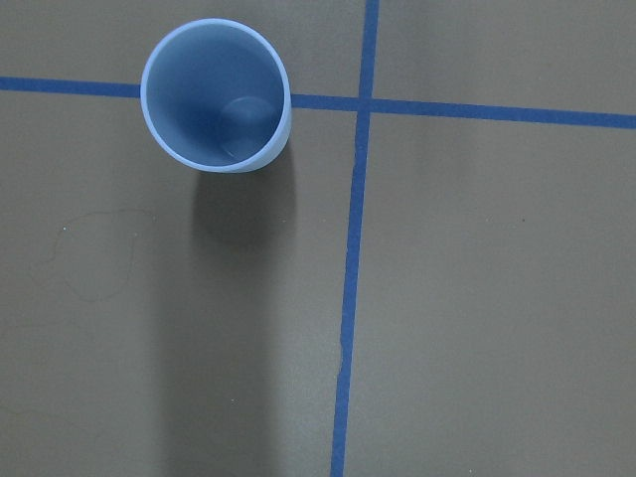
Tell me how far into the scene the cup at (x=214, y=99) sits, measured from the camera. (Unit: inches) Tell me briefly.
From the viewpoint of this photo, the cup at (x=214, y=99) is 13.0 in away.

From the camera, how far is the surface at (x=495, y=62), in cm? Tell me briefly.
The distance between the lens and the surface at (x=495, y=62) is 33.8 cm.

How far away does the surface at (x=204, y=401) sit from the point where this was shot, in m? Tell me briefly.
The surface at (x=204, y=401) lies at roughly 0.362 m from the camera.

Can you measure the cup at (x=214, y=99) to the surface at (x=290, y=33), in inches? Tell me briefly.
Straight-line distance, the cup at (x=214, y=99) to the surface at (x=290, y=33): 3.0 in.

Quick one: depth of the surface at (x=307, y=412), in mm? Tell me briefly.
In camera coordinates, the surface at (x=307, y=412) has a depth of 361 mm.

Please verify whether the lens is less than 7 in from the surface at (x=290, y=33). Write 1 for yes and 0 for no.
0

